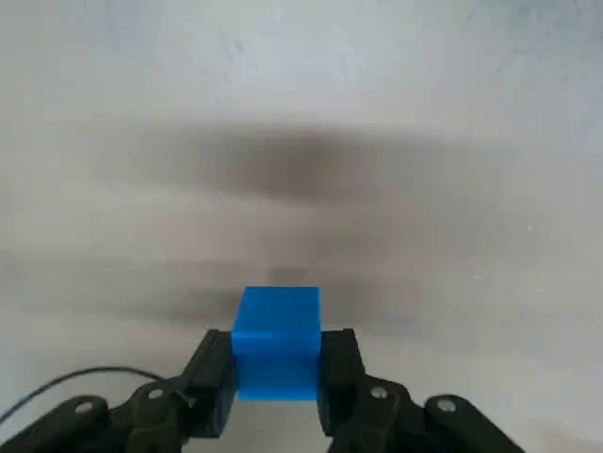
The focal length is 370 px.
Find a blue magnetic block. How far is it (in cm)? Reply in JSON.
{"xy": [276, 338], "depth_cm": 12.1}
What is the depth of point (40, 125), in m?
0.17
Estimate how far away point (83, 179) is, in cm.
18.5
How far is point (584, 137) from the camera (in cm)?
17.9
